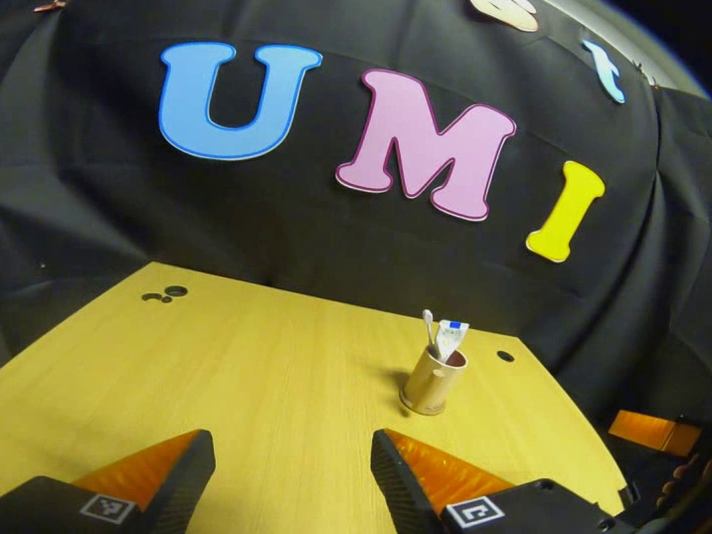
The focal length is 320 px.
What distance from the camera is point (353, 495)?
285 millimetres

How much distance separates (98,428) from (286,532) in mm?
263

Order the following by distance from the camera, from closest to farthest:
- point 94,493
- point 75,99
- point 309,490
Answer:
point 94,493 → point 309,490 → point 75,99

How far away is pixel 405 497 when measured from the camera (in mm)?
87

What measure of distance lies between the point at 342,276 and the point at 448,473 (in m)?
0.650

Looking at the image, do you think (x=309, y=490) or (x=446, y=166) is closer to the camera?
(x=309, y=490)

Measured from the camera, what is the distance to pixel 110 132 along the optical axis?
499 mm

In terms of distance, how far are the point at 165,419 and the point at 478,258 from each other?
2.373ft

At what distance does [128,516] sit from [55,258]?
817 millimetres

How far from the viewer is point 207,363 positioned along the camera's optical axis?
0.443m

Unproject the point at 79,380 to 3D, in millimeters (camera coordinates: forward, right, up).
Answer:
(291, -380, -174)

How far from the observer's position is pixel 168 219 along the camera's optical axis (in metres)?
0.646

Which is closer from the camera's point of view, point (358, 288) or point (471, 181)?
point (471, 181)

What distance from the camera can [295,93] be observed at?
1.741ft

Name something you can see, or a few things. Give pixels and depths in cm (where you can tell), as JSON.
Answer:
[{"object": "desk", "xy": [220, 398], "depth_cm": 37.9}, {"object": "toothbrush", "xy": [429, 322]}, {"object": "cup", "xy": [431, 383], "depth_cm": 46.4}]

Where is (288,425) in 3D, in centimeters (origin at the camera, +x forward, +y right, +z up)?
(37.3, -8.3, -24.1)

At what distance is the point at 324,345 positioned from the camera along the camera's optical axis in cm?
59.9

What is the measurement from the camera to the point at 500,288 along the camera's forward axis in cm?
77.6
